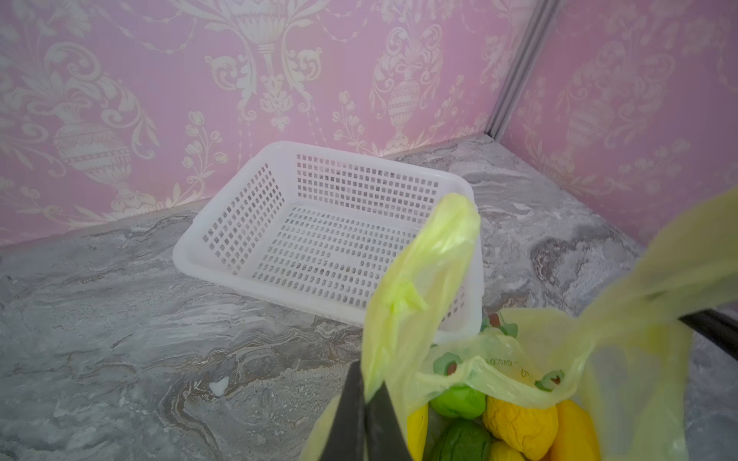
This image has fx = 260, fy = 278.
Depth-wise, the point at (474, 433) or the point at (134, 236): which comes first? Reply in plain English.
The point at (474, 433) is nearer the lens.

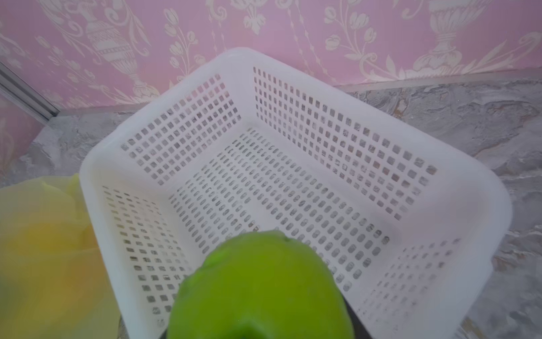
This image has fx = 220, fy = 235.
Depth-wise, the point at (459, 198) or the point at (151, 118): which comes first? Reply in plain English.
The point at (459, 198) is nearer the lens.

